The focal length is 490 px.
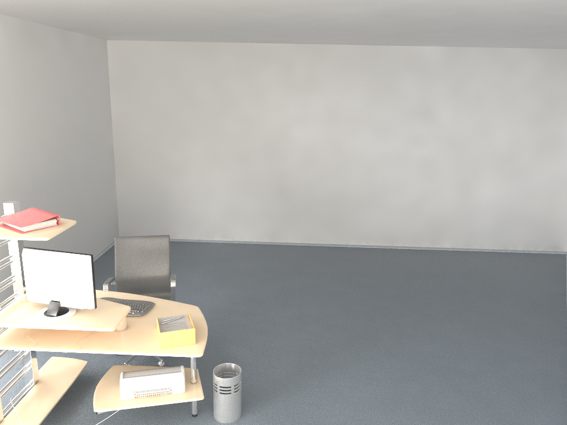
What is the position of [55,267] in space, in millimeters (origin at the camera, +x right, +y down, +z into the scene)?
(-1481, 355, 3192)

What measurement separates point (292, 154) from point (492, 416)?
15.1 ft

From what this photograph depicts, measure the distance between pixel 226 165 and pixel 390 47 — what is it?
2913 millimetres

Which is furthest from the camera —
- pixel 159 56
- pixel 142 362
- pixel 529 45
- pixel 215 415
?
pixel 159 56

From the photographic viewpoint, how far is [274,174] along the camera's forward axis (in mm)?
7437

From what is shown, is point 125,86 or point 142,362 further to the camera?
point 125,86

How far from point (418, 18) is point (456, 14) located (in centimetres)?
36

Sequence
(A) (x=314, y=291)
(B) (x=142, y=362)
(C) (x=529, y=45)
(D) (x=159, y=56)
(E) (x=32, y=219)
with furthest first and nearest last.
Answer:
(D) (x=159, y=56)
(C) (x=529, y=45)
(A) (x=314, y=291)
(B) (x=142, y=362)
(E) (x=32, y=219)

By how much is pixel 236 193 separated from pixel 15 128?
3.34 metres

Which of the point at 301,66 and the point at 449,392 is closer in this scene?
the point at 449,392

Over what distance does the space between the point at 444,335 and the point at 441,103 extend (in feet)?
11.8

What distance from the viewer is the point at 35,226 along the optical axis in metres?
3.11

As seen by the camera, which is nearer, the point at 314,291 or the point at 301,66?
the point at 314,291

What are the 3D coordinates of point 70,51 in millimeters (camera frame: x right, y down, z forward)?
(-2591, -1952, 5959)

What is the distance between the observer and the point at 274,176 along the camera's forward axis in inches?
293

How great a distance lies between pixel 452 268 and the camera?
22.4ft

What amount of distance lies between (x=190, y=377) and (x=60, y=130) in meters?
3.61

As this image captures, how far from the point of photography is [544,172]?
7276mm

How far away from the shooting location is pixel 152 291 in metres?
4.49

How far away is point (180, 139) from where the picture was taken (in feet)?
24.2

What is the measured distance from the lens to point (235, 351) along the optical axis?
14.9 feet

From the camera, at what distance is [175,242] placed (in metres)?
7.67

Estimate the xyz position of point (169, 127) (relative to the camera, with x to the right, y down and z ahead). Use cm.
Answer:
(-171, -127, 733)
